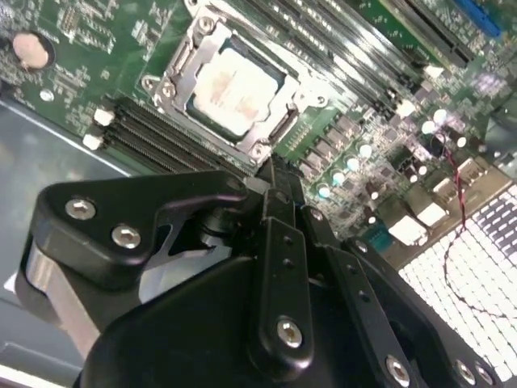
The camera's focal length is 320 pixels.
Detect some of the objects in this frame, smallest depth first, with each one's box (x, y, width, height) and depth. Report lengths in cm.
- blue connector: [454, 0, 48, 38], 17.1 cm
- black memory slot: [388, 0, 87, 68], 17.3 cm
- perforated metal panel: [400, 186, 117, 195], 18.1 cm
- thin red wire: [443, 148, 74, 171], 19.5 cm
- green motherboard: [0, 0, 517, 236], 20.0 cm
- cylindrical capacitor: [443, 127, 24, 21], 20.4 cm
- cylindrical capacitor: [422, 135, 23, 23], 20.7 cm
- cylindrical capacitor: [468, 137, 20, 17], 21.1 cm
- cylindrical capacitor: [357, 143, 15, 16], 21.3 cm
- cylindrical capacitor: [412, 159, 15, 16], 21.5 cm
- black memory slot: [116, 99, 130, 78], 21.8 cm
- cylindrical capacitor: [345, 156, 15, 15], 21.8 cm
- cylindrical capacitor: [404, 165, 14, 18], 22.0 cm
- cylindrical capacitor: [331, 169, 15, 17], 22.4 cm
- cylindrical capacitor: [365, 182, 14, 18], 23.0 cm
- cylindrical capacitor: [317, 183, 14, 16], 23.0 cm
- cylindrical capacitor: [364, 206, 12, 19], 23.9 cm

